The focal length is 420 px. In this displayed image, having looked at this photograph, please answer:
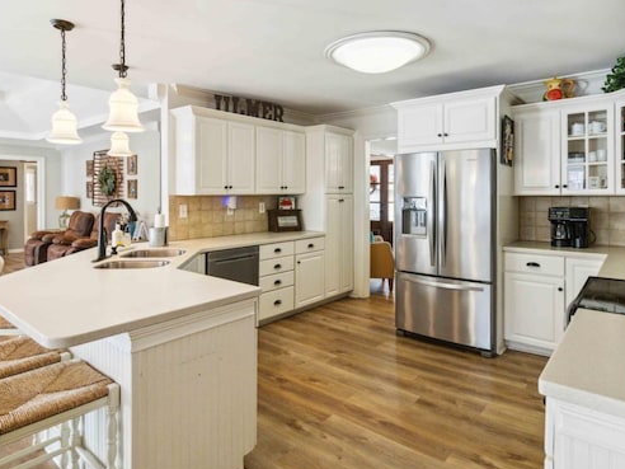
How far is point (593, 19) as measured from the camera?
2.53 metres

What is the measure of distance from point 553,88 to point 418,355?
98.0 inches

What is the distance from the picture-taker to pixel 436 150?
3.62 metres

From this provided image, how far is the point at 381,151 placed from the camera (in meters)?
8.38

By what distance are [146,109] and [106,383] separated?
458cm

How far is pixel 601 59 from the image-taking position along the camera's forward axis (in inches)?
127

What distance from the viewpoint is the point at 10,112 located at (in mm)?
6697

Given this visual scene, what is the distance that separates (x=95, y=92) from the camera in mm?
5508

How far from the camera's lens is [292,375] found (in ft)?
10.0

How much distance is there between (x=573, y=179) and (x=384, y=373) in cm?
221

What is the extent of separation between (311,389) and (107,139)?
6.68m

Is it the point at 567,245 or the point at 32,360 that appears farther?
the point at 567,245

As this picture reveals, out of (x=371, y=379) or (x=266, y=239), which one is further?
(x=266, y=239)

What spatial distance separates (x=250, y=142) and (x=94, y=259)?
218cm

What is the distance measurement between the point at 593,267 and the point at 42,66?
4577 millimetres

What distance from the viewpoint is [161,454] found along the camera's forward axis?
1.61 m

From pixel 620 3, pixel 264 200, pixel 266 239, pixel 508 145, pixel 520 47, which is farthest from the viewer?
pixel 264 200

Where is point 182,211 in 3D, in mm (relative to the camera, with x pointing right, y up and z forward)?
(-1271, 226, 4114)

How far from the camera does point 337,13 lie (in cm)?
244

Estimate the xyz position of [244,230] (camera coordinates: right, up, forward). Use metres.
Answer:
(-0.77, 0.05, 4.76)

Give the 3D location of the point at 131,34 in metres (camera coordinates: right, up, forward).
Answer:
(-1.18, 1.30, 2.73)

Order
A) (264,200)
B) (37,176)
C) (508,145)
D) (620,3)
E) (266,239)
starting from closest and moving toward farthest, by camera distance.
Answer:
(620,3) → (508,145) → (266,239) → (264,200) → (37,176)

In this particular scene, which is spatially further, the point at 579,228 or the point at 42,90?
the point at 42,90
